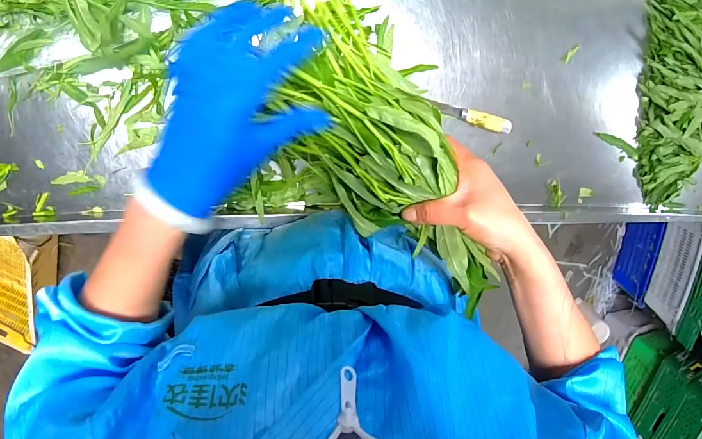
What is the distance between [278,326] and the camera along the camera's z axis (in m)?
0.251

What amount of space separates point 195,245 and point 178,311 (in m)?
0.172

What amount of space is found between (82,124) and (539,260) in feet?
2.008

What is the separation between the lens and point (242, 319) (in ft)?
0.854

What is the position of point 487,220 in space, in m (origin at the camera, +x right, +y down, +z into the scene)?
(0.120, 0.000, 0.328)

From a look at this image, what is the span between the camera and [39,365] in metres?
0.221

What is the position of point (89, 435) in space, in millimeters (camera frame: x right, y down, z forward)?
(-140, 123, 159)

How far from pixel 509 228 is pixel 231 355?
0.251m

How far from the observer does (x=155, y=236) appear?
0.253 meters

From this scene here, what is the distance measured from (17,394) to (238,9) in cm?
51.3

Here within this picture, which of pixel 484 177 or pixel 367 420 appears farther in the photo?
pixel 484 177

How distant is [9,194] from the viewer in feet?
1.542

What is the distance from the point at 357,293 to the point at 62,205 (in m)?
0.497

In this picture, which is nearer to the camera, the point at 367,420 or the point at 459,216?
the point at 367,420

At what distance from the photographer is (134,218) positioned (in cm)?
25.3

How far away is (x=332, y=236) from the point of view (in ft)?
1.331

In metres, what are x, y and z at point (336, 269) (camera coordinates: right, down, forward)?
(-0.013, 0.046, 0.365)

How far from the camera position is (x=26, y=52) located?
15.16 inches

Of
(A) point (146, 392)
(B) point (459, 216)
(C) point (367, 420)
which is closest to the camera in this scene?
(C) point (367, 420)

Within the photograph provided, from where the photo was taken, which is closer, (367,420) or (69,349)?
(367,420)

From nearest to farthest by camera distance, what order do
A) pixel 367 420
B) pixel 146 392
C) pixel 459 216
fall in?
1. pixel 367 420
2. pixel 146 392
3. pixel 459 216

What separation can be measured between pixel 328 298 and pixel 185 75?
0.674ft

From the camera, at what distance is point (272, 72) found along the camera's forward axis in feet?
0.836
